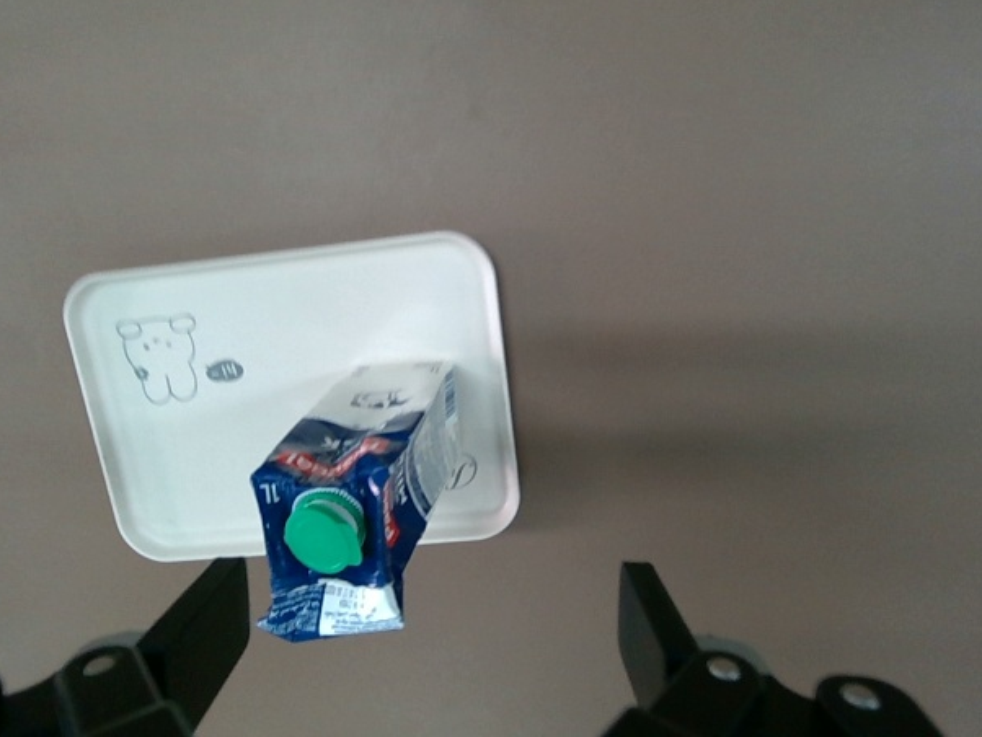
Relative to the gripper, the green cap at column 323, row 533 is on the left.
The image puts the green cap at column 323, row 533 at a depth of 0.256 meters.
